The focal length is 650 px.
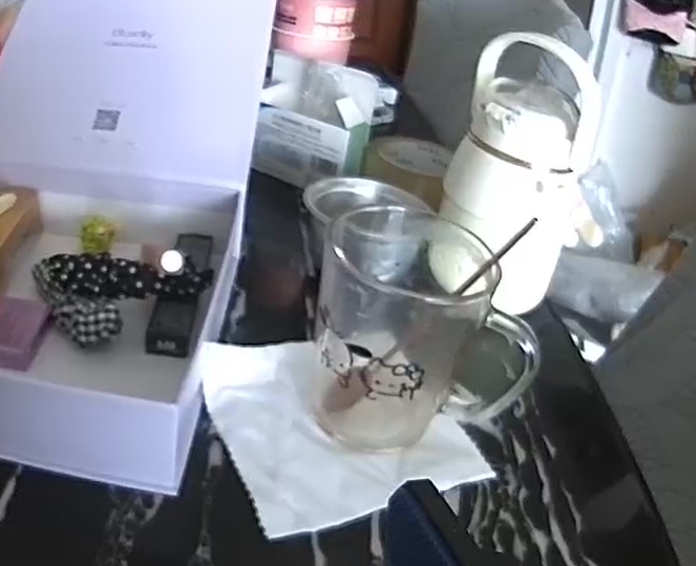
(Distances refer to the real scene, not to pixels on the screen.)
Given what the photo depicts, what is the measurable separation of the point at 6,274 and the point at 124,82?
17.6cm

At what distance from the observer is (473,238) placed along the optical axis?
33.0 centimetres

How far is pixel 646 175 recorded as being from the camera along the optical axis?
2.111m

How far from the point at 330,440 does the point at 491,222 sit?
0.189m

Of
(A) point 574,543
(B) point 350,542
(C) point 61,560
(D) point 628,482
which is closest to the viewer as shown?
(C) point 61,560

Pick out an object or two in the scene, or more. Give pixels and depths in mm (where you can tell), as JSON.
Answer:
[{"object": "glass mug", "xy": [386, 336]}, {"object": "checked black scrunchie", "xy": [88, 294], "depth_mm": 362}, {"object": "black lipstick", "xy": [173, 314], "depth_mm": 373}, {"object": "pale lilac box", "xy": [0, 419], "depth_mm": 267}]

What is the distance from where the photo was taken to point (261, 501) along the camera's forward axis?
0.969 ft

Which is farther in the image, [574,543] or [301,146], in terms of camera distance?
[301,146]

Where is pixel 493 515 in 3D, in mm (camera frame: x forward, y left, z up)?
(320, -82, -118)

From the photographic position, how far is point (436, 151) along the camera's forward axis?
62.7cm

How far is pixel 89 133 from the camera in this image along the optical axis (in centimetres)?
44.3

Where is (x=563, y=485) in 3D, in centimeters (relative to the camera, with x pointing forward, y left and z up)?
(34.8, -13.0, -11.2)

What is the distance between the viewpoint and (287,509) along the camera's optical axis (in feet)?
0.973

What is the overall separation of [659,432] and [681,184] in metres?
1.888

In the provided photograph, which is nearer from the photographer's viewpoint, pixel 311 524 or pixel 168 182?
pixel 311 524

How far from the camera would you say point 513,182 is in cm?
41.8

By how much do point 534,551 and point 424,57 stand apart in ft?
2.677

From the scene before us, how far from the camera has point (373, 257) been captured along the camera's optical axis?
0.345 m
